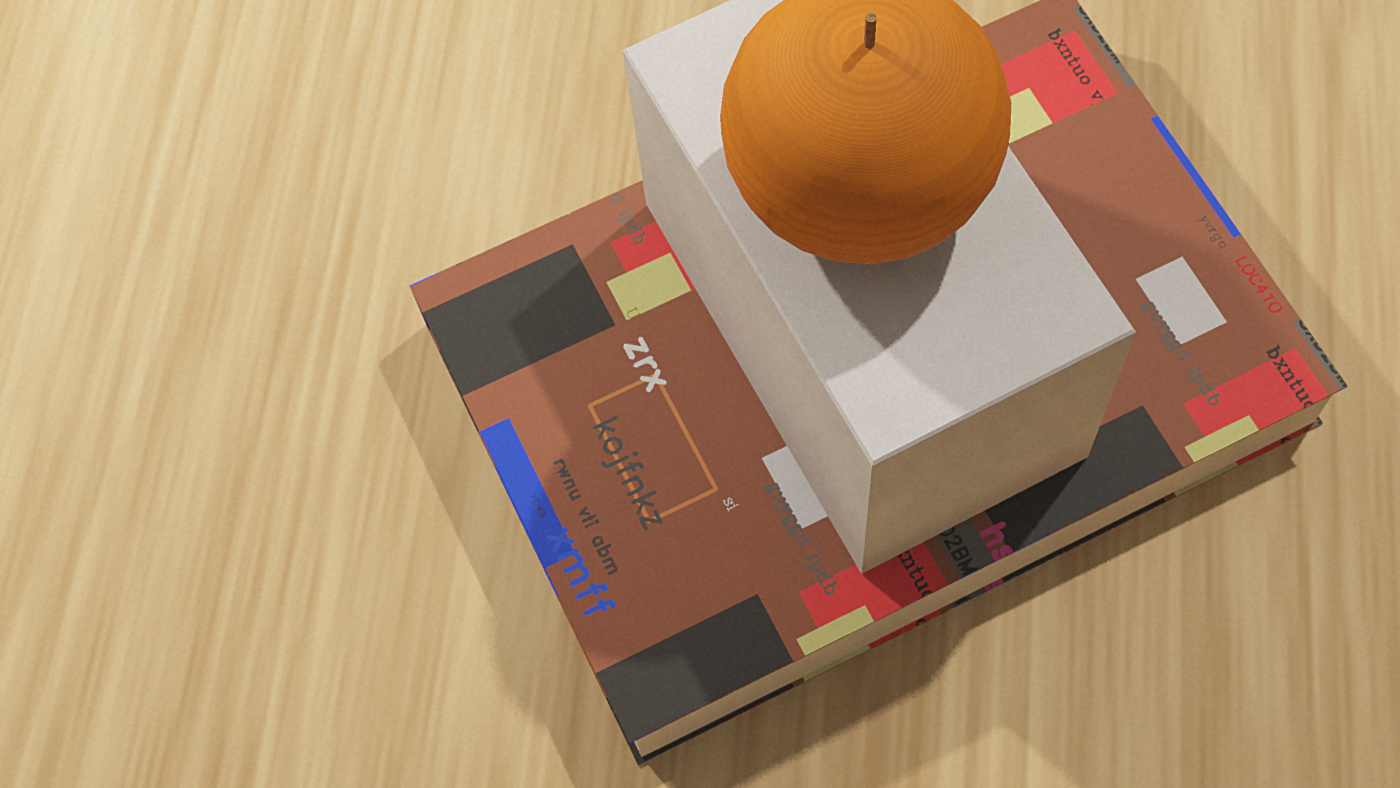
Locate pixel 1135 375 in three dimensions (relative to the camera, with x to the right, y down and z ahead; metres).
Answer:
(0.126, -0.005, 0.541)

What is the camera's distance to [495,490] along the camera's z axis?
0.568m

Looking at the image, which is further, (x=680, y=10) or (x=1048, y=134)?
(x=680, y=10)

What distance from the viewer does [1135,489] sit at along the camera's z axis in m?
0.527

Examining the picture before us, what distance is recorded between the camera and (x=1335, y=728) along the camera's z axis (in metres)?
0.527

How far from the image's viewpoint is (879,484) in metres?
0.459

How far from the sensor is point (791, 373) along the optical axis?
1.585ft

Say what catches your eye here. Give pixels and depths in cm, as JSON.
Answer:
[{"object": "box", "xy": [885, 346], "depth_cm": 45.6}]

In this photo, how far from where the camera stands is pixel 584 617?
52.1 centimetres

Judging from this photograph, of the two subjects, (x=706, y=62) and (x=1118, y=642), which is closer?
(x=706, y=62)

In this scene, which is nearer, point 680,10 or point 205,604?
point 205,604

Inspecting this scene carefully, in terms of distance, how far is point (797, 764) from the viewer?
0.530m

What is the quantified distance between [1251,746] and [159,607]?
32.0 centimetres

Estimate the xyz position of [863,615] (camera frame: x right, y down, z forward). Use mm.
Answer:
(45, 61, 517)

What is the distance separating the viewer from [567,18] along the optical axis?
0.635 m

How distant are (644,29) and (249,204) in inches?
5.66

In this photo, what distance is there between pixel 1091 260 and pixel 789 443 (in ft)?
0.357

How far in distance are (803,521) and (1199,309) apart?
0.438ft
